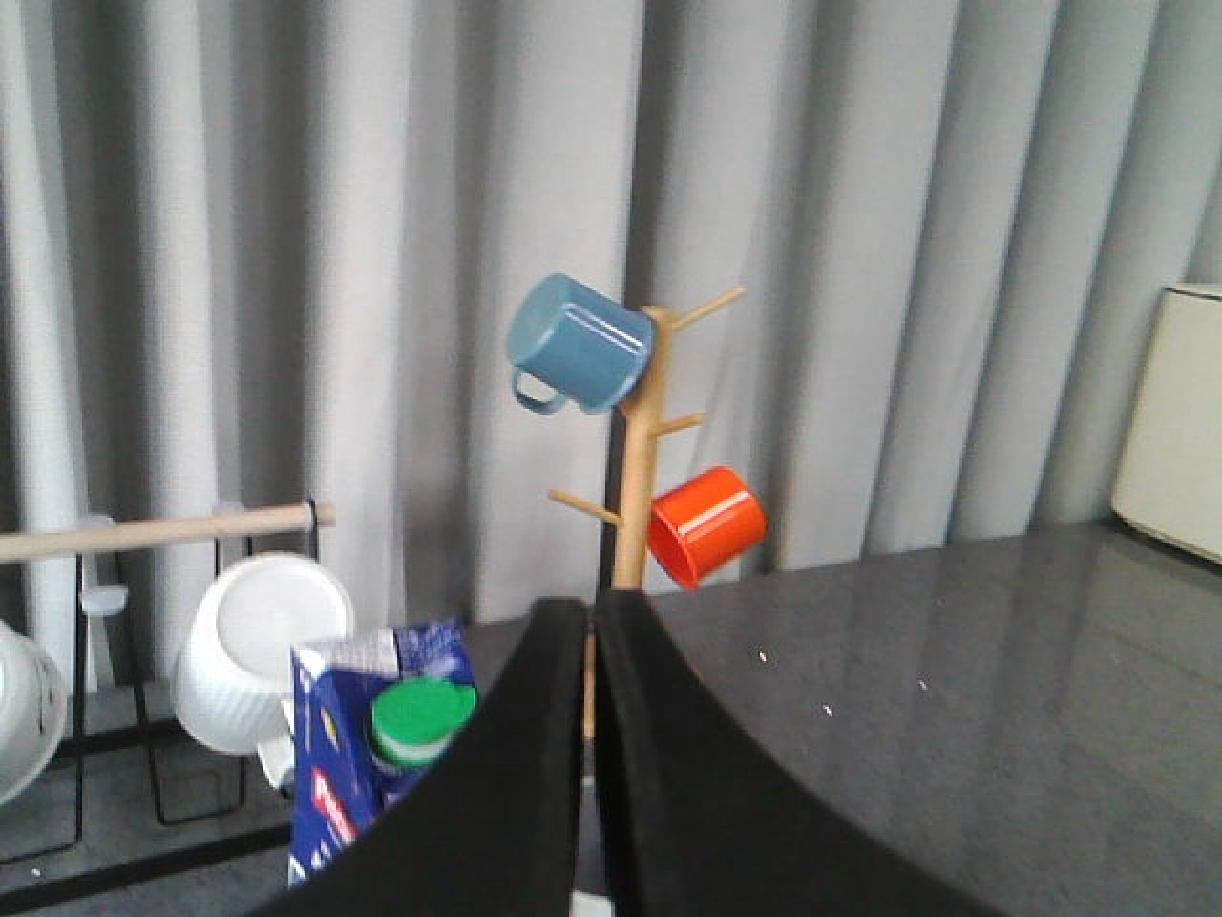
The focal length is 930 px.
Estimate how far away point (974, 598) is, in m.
0.86
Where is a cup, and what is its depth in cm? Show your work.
Position in the image: (575, 339)
Endpoints: (513, 325), (635, 384)
Span in pixels = √((635 - 513)² + (384 - 325)²) = 136 px
Real span ≈ 8.8 cm
Distance from the camera = focal length · real span / span in pixels = 930 · 8.8 / 136 = 60.2 cm
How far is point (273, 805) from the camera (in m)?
0.54
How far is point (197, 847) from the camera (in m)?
0.50
